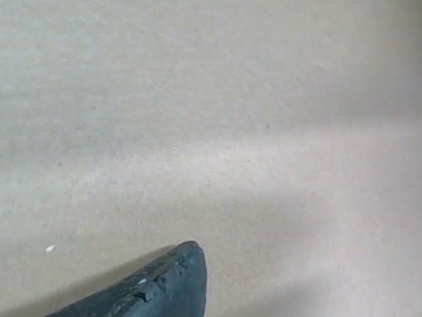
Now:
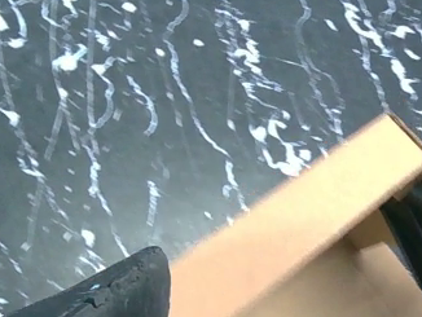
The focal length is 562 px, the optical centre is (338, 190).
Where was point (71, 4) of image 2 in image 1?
out of view
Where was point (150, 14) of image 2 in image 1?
out of view
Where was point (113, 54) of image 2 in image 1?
out of view
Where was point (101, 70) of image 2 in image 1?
out of view
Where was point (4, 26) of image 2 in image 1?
out of view
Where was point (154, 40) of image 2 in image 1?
out of view
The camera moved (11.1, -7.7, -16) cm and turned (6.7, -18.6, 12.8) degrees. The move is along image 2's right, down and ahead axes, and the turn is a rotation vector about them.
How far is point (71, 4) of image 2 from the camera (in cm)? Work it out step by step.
In image 1: out of view, so can't triangulate
Depth ~ 35.0 cm
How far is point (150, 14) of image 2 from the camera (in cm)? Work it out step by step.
In image 1: out of view, so can't triangulate
Depth ~ 36.8 cm
